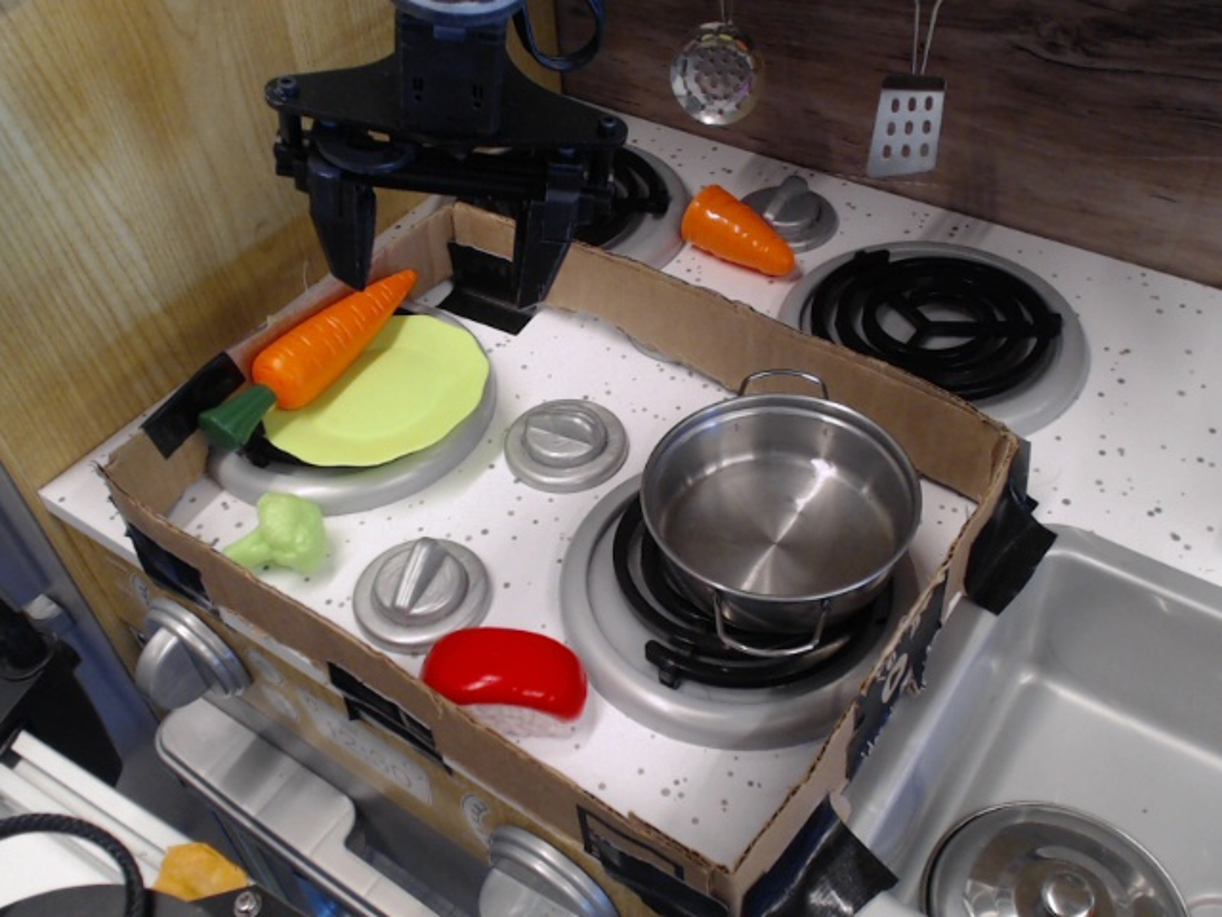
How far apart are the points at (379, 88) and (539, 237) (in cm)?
6.3
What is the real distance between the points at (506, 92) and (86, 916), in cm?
24.3
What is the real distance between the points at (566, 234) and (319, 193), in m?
0.074
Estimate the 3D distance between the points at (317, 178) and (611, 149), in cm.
8.6
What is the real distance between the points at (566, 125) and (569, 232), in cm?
3.2
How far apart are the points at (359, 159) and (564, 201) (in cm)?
6.2
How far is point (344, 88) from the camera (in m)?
0.334
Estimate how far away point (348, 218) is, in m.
0.351
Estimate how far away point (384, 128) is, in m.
0.328
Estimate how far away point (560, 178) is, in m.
0.346
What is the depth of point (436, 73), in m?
0.311
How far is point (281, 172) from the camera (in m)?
0.349
